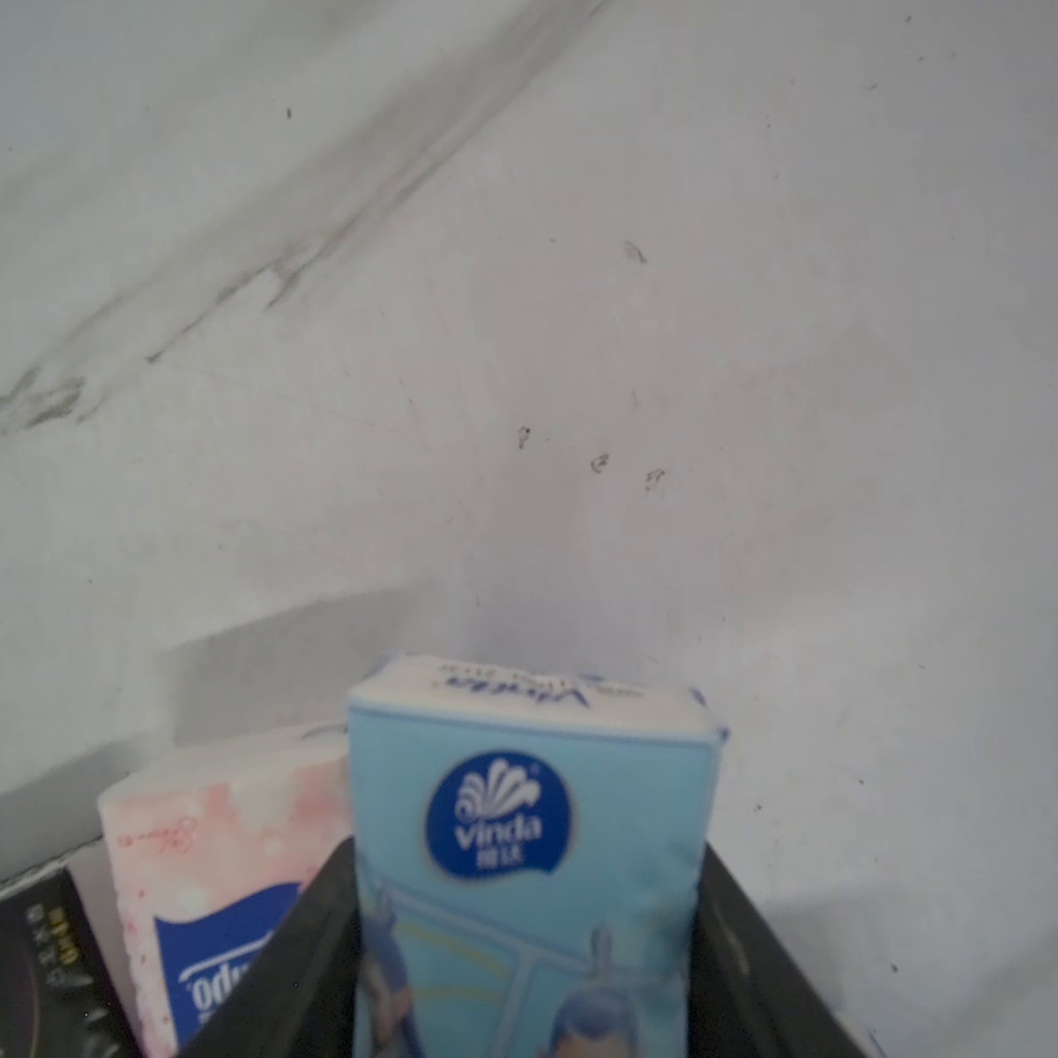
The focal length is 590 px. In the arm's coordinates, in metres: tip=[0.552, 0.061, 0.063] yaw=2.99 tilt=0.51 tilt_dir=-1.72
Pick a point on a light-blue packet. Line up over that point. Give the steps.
Light-blue packet: pixel (524, 825)
Going straight down, the gripper lands at: (528, 867)
Gap right in the image ≈ 0.000 m
Gap up in the image ≈ 0.016 m
Image right, in the arm's axes = (cos(yaw), sin(yaw)) = (cos(2.99), sin(2.99)) = (-0.989, 0.151)
Image up, in the arm's axes = (-sin(yaw), cos(yaw)) = (-0.151, -0.989)
Move = gap right * image right + gap up * image up = 0.000 * (-0.989, 0.151) + 0.016 * (-0.151, -0.989) = (-0.002, -0.016) m
Target = tip + move = (0.552, 0.061) + (-0.002, -0.016) = (0.550, 0.045) m
Distance to move = sqrt((-0.002)^2 + (-0.016)^2) = 0.016 m
Lined up before the move (within 0.02 m)? 0.016 < 0.02, so yes
